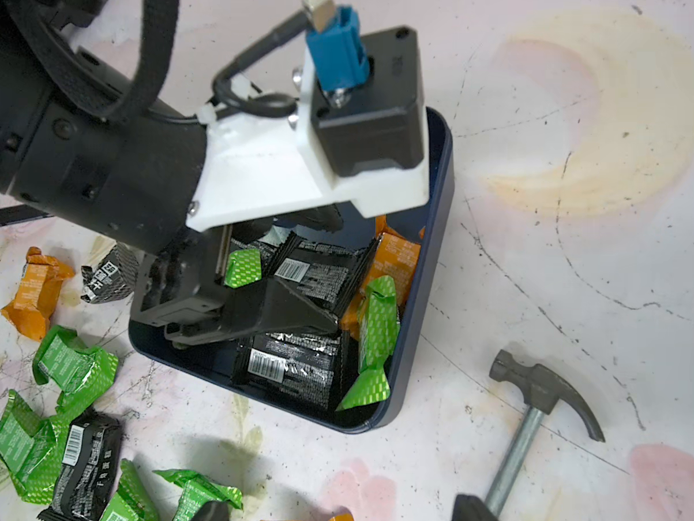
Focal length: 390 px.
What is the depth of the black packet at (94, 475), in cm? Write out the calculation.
Real size ≈ 4.1 cm
Edges: (62, 464), (113, 482)
Apparent size = √((113 − 62)² + (482 − 464)²) = 54 px
Distance from the camera = focal length × real size ÷ apparent size = 390 × 4.1 ÷ 54 = 29.6 cm
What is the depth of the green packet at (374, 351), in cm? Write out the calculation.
Real size ≈ 7.0 cm
Edges: (362, 405), (392, 278)
Apparent size = √((392 − 362)² + (405 − 278)²) = 130 px
Distance from the camera = focal length × real size ÷ apparent size = 390 × 7.0 ÷ 130 = 21.0 cm
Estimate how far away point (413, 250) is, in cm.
25.4
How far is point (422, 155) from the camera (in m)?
0.124
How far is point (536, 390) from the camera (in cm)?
22.1
